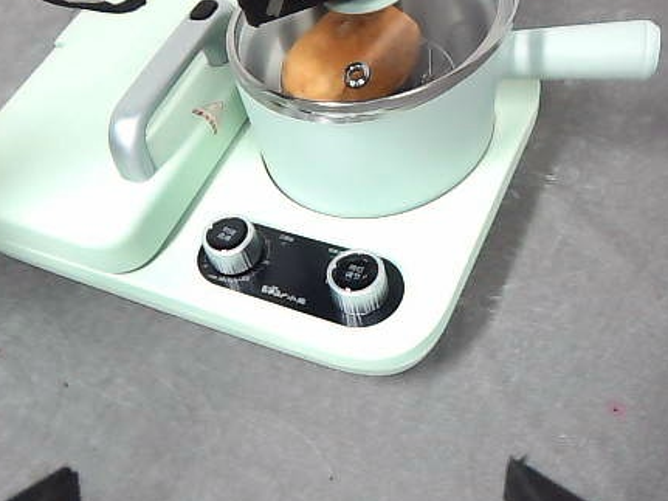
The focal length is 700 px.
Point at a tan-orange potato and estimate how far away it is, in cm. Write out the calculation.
Pixel: (352, 55)
Edges: (282, 62), (420, 49)
Size in the image = sqrt((420 - 282)^2 + (62 - 49)^2) = 139 px
Actual size: about 8.1 cm
Distance from the camera = focal length * actual size / size in the image = 700 * 8.1 / 139 = 40.8 cm
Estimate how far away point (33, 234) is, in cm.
45.5
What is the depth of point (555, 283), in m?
0.44
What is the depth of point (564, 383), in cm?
40.9
